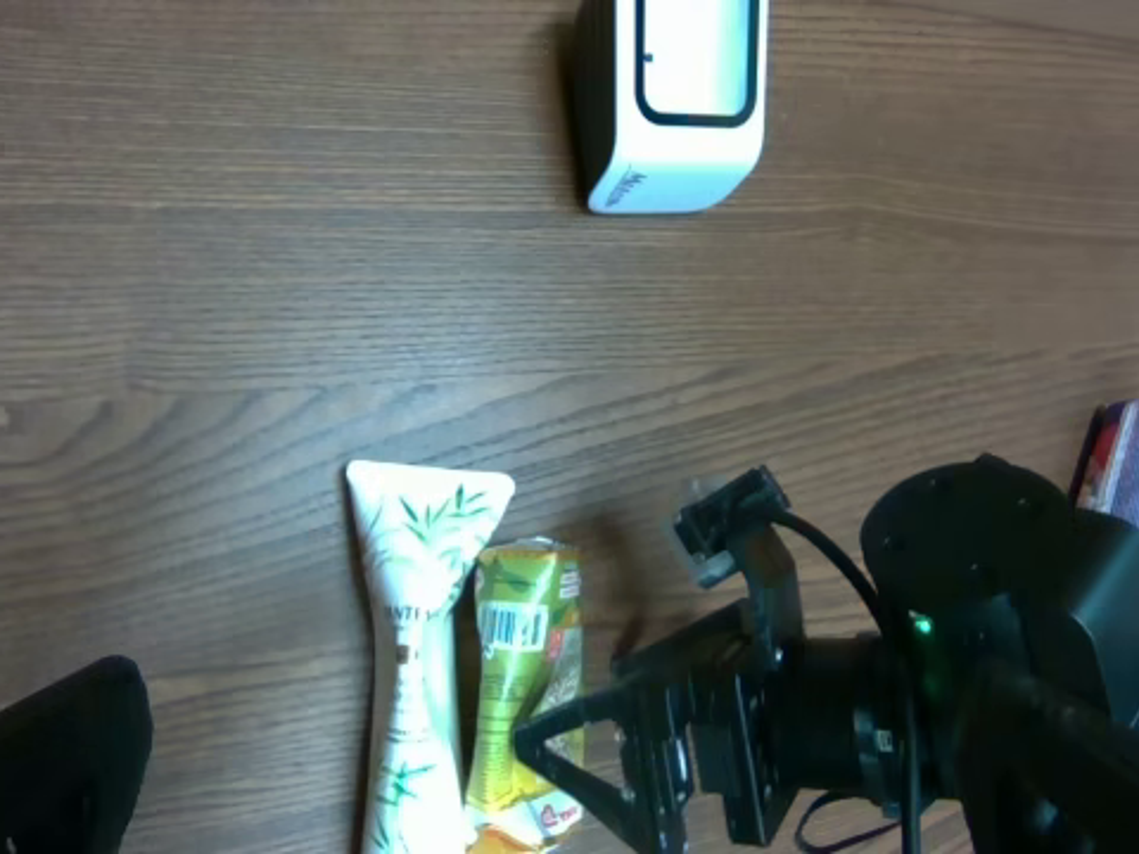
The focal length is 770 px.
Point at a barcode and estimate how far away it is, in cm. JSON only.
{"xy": [513, 625], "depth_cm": 33.8}
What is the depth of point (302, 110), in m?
0.382
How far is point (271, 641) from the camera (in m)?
0.348
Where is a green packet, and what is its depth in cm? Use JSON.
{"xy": [523, 814], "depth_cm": 33.8}
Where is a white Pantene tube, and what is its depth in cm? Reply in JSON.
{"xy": [428, 511], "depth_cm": 36.1}
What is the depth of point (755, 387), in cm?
46.0
